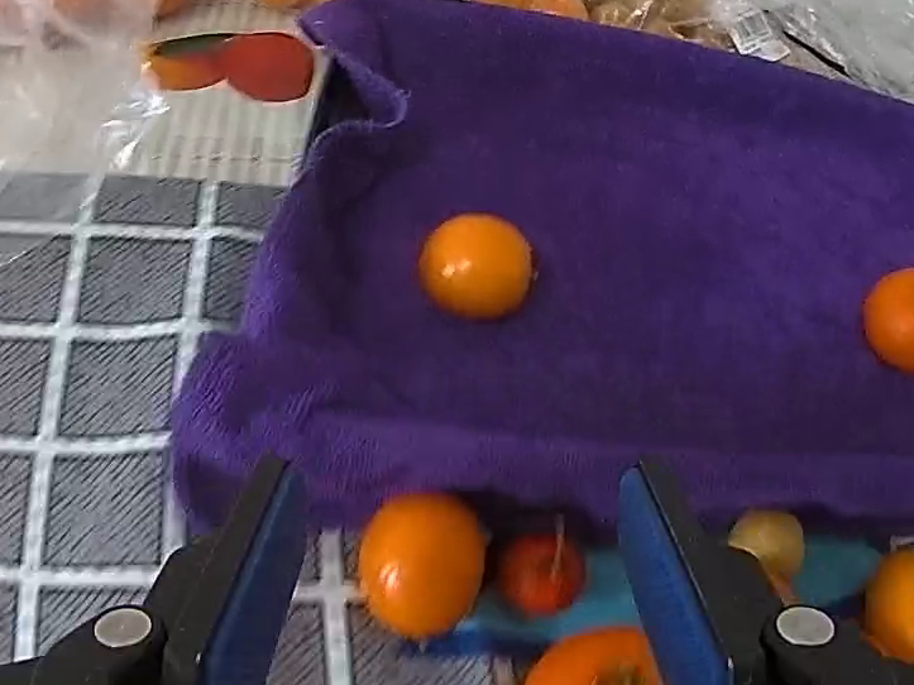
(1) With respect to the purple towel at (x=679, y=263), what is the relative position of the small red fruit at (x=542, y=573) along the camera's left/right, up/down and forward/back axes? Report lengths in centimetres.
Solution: 6.0 centimeters left, 8.0 centimeters down, 9.7 centimeters back.
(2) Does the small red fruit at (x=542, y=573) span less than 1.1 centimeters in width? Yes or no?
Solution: No.
